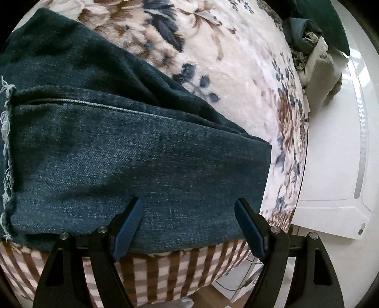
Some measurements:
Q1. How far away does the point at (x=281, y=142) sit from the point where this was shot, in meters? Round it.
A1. Around 0.28 meters.

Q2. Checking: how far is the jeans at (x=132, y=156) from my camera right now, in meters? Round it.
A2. Around 0.11 meters.

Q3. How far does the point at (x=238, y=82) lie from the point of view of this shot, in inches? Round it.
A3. Around 7 inches.

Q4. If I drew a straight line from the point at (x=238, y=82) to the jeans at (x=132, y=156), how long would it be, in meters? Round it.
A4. Around 0.18 meters.

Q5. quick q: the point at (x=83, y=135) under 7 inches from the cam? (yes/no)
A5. Yes.

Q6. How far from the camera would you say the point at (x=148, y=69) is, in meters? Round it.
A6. Around 0.10 meters.

